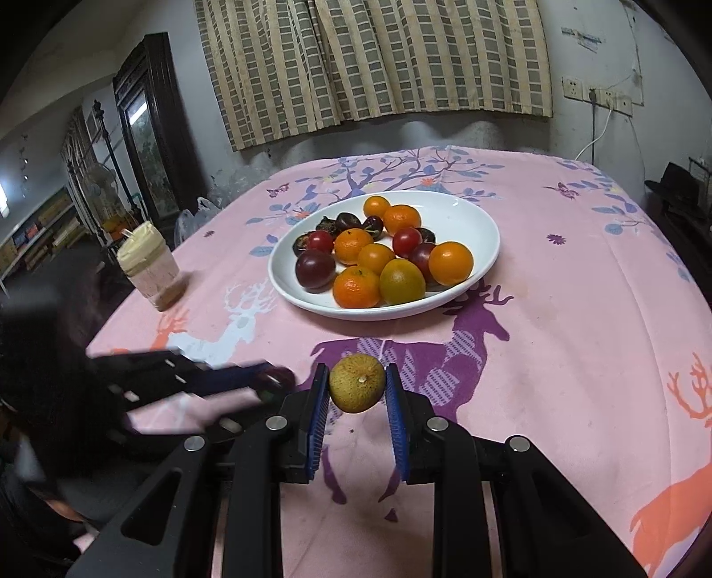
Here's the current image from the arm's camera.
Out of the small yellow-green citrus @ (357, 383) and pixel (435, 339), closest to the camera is the small yellow-green citrus @ (357, 383).
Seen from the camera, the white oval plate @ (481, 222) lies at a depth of 280 mm.
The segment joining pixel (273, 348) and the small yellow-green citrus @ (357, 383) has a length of 156 mm.
